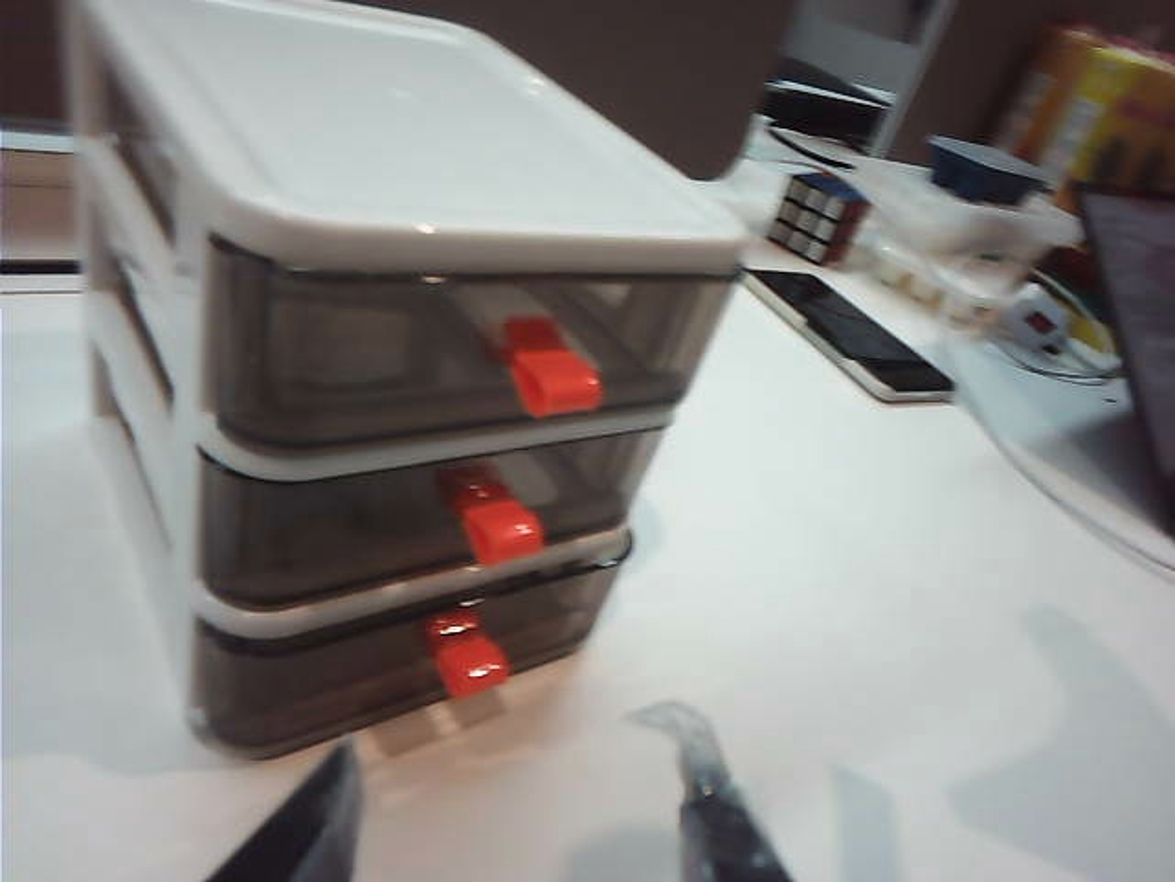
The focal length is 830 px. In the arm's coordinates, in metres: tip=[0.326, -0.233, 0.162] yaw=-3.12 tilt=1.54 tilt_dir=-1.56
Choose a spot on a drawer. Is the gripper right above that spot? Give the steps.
Drawer: at (324, 357)
Going straight down, the gripper lands: below the image
Error right in the image ~ -0.049 m
Error up in the image ~ 0.091 m
Image right, in the arm's axes = (cos(yaw), sin(yaw)) = (cos(-3.12), sin(-3.12)) = (-1.000, -0.022)
Image up, in the arm's axes = (-sin(yaw), cos(yaw)) = (0.022, -1.000)
Move = error right * image right + error up * image up = -0.049 * (-1.000, -0.022) + 0.091 * (0.022, -1.000) = (0.051, -0.090) m
Target = tip + move = (0.326, -0.233) + (0.051, -0.090) = (0.377, -0.323) m
Distance to move = sqrt(0.051**2 + (-0.090)**2) = 0.103 m
Lined up (within 0.02 m)? 0.103 >= 0.02, so no
